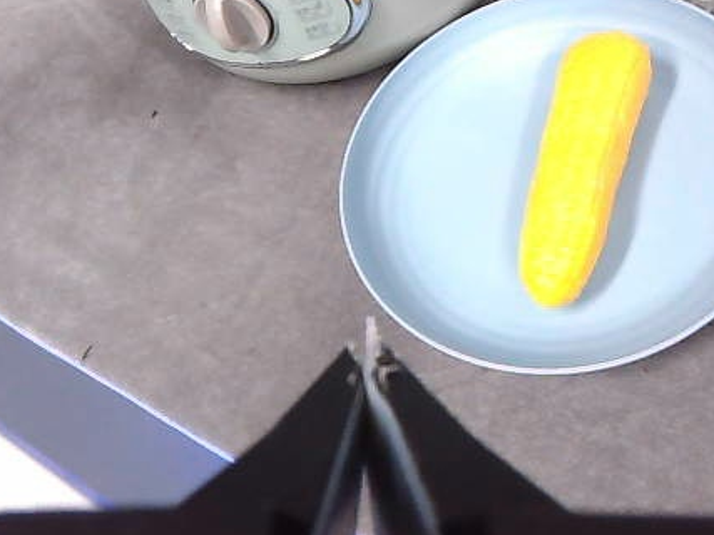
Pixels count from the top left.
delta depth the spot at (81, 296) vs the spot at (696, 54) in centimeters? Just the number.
9.5

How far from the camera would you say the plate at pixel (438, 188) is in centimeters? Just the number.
37.6

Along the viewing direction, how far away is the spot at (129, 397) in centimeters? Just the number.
40.0

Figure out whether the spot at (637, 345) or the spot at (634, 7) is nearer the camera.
spot at (637, 345)

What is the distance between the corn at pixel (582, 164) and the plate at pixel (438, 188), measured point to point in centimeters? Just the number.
8.3

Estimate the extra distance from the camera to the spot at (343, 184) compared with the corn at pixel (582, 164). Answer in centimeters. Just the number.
6.3

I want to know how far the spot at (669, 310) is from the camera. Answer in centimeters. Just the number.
30.8

